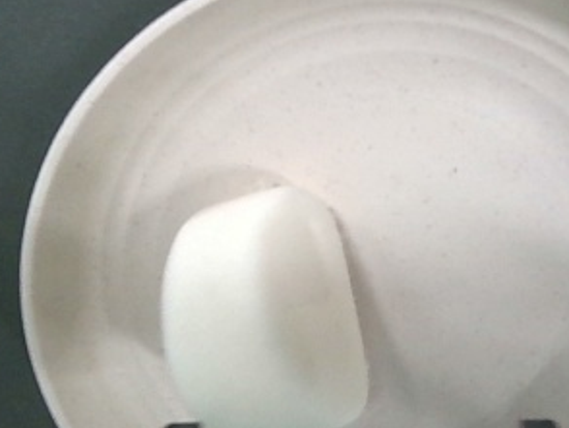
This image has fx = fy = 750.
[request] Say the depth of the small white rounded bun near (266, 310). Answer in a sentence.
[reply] From the lens, the small white rounded bun near (266, 310) is about 7.3 inches away.
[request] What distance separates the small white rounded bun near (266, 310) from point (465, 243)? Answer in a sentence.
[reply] The real-world distance between the small white rounded bun near (266, 310) and point (465, 243) is approximately 2.4 inches.
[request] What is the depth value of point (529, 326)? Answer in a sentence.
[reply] The estimated depth of point (529, 326) from the camera is 8.5 inches.
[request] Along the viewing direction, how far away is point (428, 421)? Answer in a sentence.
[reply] The range from the camera to point (428, 421) is 9.1 inches.
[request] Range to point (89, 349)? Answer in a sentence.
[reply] From the lens, point (89, 349) is about 8.7 inches away.
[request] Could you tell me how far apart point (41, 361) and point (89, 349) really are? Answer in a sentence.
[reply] Between point (41, 361) and point (89, 349), the distance is 0.5 inches.
